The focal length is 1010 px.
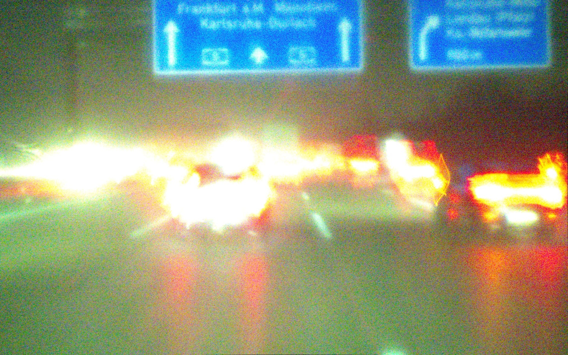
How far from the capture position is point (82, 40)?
44100mm

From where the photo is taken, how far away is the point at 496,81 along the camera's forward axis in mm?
43669

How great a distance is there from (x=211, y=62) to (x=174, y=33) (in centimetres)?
201

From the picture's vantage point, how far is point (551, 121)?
143 feet

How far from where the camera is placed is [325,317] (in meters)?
9.77

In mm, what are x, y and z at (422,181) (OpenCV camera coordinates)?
(6111, 326, 44055)

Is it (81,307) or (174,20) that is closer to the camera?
(81,307)

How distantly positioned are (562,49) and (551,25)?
1.13 metres

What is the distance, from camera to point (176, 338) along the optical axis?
28.0 feet

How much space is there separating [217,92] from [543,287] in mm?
32402

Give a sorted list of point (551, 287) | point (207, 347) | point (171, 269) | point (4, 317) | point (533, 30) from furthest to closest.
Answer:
point (533, 30) → point (171, 269) → point (551, 287) → point (4, 317) → point (207, 347)

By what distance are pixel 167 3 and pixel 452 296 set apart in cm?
3434

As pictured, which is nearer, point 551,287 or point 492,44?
point 551,287

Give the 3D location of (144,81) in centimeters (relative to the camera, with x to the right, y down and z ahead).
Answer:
(-595, -395, 4373)

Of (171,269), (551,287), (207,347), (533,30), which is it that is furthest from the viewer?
(533,30)

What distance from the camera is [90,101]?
4403 centimetres

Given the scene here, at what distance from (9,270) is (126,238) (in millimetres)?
5090

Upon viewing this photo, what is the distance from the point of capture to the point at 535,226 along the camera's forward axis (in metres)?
17.1

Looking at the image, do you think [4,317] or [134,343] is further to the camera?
[4,317]

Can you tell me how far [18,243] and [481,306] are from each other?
8.93 m

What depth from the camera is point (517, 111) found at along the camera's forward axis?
43.9m

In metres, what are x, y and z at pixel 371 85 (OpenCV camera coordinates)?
(3.85, -3.81, 43.76)

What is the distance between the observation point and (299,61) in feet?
143
